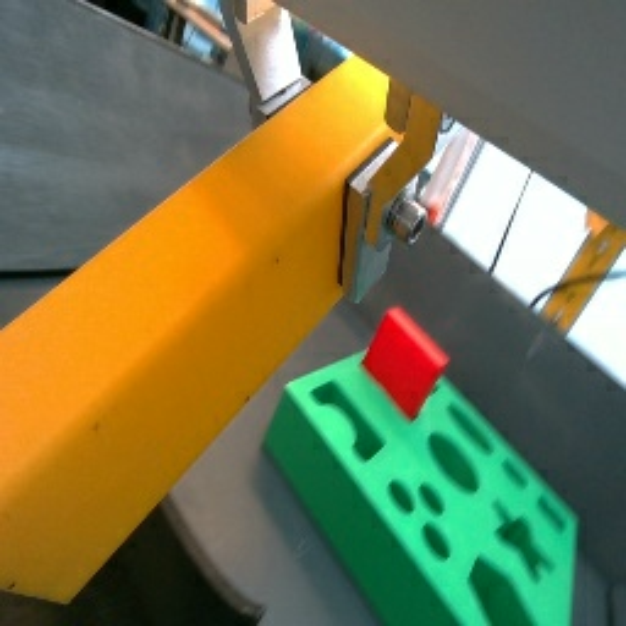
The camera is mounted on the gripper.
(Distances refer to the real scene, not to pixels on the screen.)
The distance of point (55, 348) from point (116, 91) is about 38 centimeters.
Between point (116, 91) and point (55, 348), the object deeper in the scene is point (116, 91).
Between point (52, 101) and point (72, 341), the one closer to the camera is point (72, 341).
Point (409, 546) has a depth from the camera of 25 centimeters.
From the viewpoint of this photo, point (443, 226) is 62 centimeters away.
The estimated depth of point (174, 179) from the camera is 44 centimeters.
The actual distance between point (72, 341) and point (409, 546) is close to 23 centimeters.
